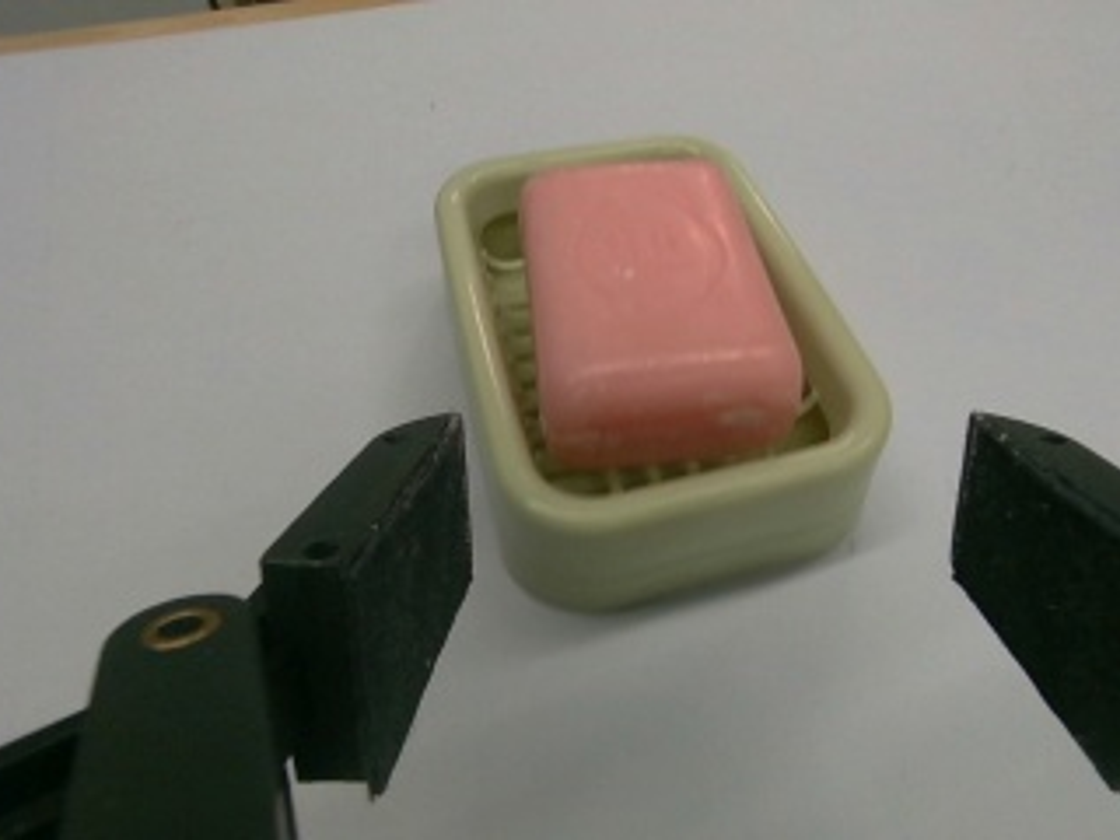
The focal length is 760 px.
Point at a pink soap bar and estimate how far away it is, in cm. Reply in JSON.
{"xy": [666, 355], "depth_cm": 15.2}
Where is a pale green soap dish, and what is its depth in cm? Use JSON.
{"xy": [614, 533], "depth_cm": 14.5}
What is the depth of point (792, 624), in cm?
16.3
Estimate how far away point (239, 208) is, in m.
0.246
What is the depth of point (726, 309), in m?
0.158
